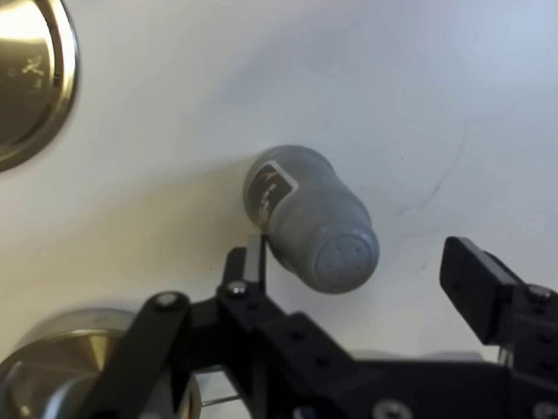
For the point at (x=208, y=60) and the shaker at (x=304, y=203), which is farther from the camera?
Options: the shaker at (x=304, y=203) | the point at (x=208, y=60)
the point at (x=208, y=60)
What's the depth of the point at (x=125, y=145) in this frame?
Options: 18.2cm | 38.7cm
18.2cm
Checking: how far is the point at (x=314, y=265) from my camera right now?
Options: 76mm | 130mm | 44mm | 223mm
130mm
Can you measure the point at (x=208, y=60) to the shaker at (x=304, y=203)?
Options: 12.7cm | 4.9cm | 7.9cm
7.9cm
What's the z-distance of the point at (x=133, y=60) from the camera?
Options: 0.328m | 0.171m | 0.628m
0.171m
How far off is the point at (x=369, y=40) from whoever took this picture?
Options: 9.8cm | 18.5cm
18.5cm
